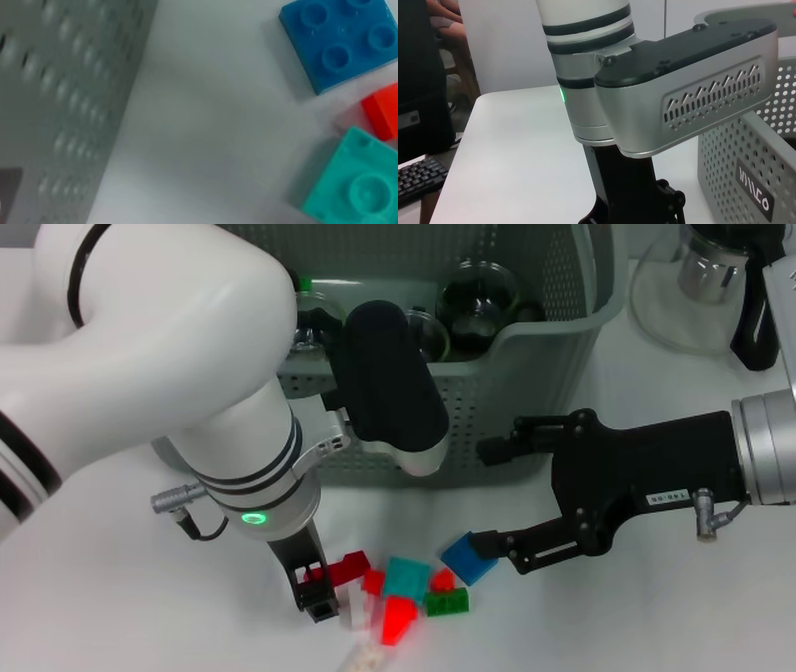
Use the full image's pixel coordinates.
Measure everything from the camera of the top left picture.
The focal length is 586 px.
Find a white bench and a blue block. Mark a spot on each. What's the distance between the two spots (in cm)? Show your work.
White bench: at (209, 154), depth ≈ 19.7 cm
Blue block: at (344, 29), depth ≈ 19.0 cm
Gap across the image ≈ 5.9 cm
Depth gap = 19.7 − 19.0 = 0.7 cm
Total distance = √(gap across the image² + depth gap²) = √(5.9² + 0.7²) = 5.9 cm
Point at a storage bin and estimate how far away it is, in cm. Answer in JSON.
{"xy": [26, 55], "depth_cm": 9.4}
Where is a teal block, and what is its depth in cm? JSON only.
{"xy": [370, 194], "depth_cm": 18.3}
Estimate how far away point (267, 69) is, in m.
0.20
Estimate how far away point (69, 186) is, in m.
0.15
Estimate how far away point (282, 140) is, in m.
0.20
